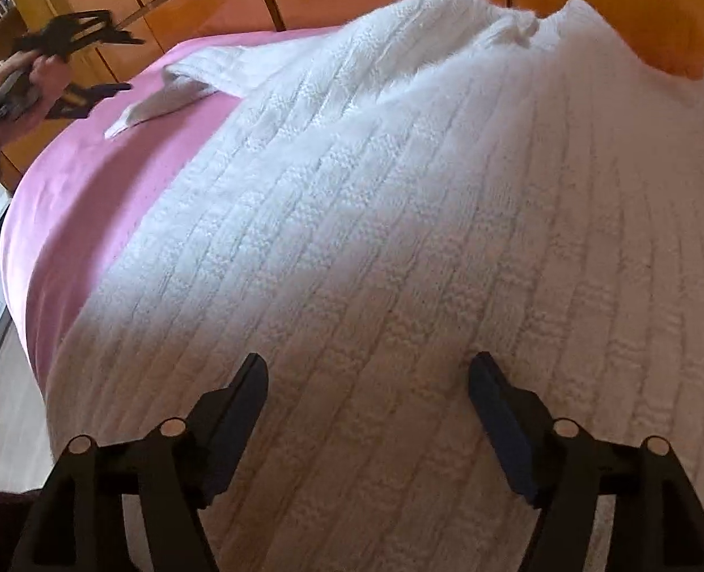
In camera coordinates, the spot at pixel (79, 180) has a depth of 33.2cm.
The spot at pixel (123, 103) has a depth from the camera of 43.6cm.
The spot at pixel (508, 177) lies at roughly 14.2cm from the camera.
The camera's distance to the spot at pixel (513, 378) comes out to 10.4cm.
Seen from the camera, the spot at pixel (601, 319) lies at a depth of 10.3cm.
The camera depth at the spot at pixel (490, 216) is 13.5cm.
